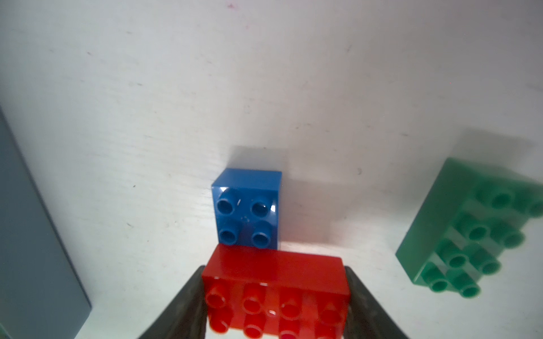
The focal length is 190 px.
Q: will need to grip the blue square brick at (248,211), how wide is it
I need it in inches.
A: Somewhere near 1.1 inches.
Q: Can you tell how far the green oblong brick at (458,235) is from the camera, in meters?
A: Approximately 0.091 meters.
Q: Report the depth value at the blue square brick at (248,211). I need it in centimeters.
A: 8.8 centimeters from the camera.
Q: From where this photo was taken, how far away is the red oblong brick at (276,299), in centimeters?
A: Roughly 7.9 centimeters.
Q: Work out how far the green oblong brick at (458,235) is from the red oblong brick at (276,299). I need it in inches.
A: About 3.5 inches.
